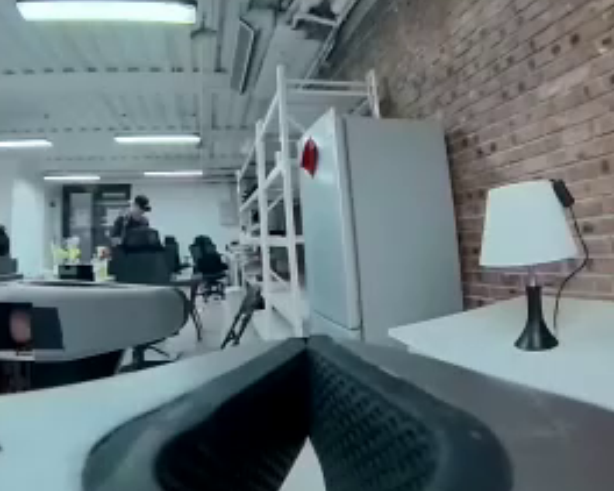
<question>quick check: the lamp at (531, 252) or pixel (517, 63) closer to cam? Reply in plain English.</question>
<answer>The lamp at (531, 252) is closer to the camera.</answer>
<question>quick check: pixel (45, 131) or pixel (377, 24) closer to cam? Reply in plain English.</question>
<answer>Pixel (377, 24) is closer to the camera.</answer>
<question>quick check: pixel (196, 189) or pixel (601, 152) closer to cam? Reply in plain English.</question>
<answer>Pixel (601, 152) is closer to the camera.</answer>
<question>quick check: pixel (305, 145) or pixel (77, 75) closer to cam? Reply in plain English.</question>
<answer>Pixel (305, 145) is closer to the camera.</answer>
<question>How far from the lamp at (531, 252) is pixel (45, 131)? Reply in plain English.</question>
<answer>Roughly 5.4 metres in a straight line.</answer>
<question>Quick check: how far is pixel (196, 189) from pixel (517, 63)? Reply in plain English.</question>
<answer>Estimated: 4.0 metres.</answer>
